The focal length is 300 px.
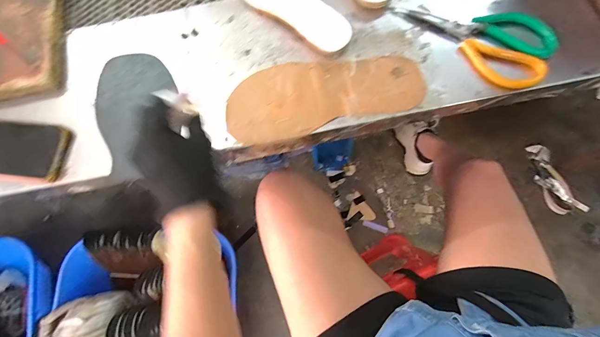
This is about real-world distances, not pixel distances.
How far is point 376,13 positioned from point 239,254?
2.841 ft

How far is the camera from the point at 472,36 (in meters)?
0.385

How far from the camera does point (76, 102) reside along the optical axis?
39.7 cm

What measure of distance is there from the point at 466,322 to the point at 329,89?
11.65 inches

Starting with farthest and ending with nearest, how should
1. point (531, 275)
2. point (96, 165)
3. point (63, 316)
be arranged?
point (63, 316)
point (531, 275)
point (96, 165)

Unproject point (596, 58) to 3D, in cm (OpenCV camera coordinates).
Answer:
(42.7, -15.8, 42.6)

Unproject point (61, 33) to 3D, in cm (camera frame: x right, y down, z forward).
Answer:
(-34.5, -19.6, 42.8)

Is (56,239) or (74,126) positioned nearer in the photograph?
(74,126)

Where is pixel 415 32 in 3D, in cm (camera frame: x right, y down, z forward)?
(15.5, -18.3, 39.7)

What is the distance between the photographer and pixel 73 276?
0.877 m

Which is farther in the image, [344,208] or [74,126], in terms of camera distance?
[344,208]

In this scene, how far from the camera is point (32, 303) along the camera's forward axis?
867 millimetres

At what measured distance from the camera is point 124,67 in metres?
0.402

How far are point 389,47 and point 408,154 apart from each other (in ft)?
2.377

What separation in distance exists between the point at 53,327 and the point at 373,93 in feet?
3.132

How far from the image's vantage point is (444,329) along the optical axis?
0.297 m

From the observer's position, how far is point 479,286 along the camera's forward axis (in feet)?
1.357

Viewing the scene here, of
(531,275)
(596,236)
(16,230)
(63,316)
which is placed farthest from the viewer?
(16,230)

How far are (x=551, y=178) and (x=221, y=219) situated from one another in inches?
45.24

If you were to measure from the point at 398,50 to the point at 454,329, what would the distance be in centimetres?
32.9

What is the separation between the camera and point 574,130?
1.077 metres

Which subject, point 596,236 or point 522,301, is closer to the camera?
point 522,301

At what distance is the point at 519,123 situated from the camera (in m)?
1.074
